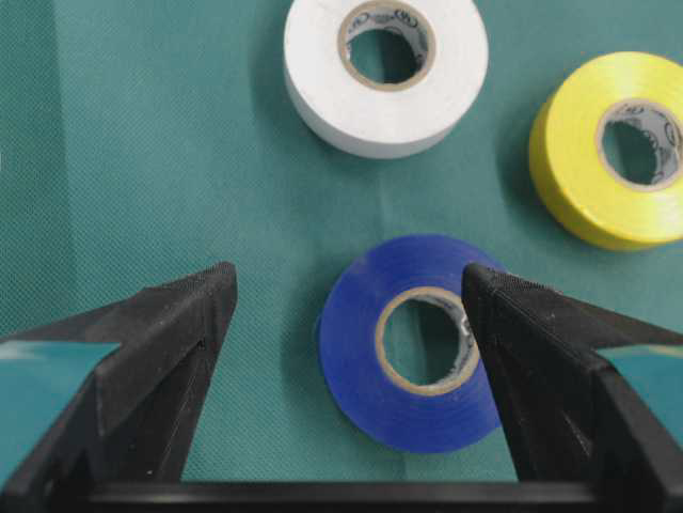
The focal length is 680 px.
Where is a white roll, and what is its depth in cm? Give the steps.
Position in the image: (374, 120)
Endpoints: (286, 79), (483, 79)
Size in the image = 483 - 286 = 197 px
Actual size ≈ 7.3 cm
Distance from the camera = focal length × actual size / size in the image = 680 × 7.3 / 197 = 25.2 cm
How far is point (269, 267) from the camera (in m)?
0.25
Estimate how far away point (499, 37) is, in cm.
27.8
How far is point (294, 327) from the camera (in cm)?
24.6
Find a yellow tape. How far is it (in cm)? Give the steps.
Position in the image: (630, 88)
Endpoints: (606, 56), (606, 247)
Size in the image = 247 - 56 = 191 px
Actual size ≈ 7.2 cm
Distance from the camera = focal length × actual size / size in the image = 680 × 7.2 / 191 = 25.6 cm
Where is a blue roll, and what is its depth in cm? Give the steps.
Position in the image: (444, 416)
Endpoints: (408, 450), (411, 236)
Size in the image = √((411 - 408)² + (450 - 236)²) = 214 px
Actual size ≈ 7.2 cm
Distance from the camera = focal length × actual size / size in the image = 680 × 7.2 / 214 = 22.9 cm
